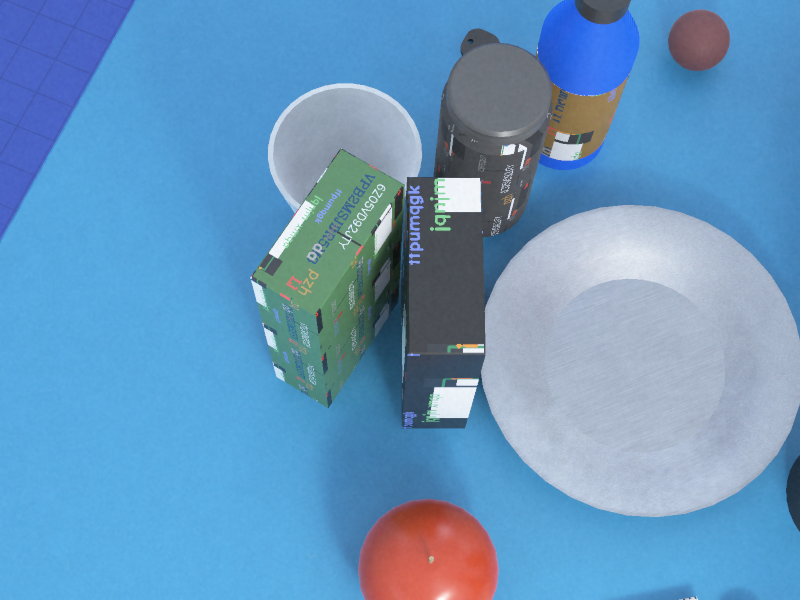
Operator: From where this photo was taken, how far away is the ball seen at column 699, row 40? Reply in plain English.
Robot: The photo places the ball seen at column 699, row 40 at a depth of 85.2 cm.
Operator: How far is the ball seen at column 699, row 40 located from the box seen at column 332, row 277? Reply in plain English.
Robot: The ball seen at column 699, row 40 and the box seen at column 332, row 277 sit about 34.6 cm from each other.
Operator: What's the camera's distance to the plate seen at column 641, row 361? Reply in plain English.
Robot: The estimated depth of the plate seen at column 641, row 361 from the camera is 81.6 cm.
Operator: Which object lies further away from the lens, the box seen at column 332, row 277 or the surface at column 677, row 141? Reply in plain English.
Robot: Measured from the camera, the farther of the box seen at column 332, row 277 and the surface at column 677, row 141 is the surface at column 677, row 141.
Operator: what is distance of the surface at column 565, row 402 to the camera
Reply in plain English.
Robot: From the lens, the surface at column 565, row 402 is about 80.7 cm away.
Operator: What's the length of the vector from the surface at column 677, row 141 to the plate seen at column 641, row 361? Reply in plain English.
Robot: From the surface at column 677, row 141 to the plate seen at column 641, row 361 it is 15.5 cm.
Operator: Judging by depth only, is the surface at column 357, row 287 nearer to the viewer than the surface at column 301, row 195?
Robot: Yes.
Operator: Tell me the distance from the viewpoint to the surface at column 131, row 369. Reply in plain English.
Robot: In this image, the depth of the surface at column 131, row 369 is roughly 81.3 cm.
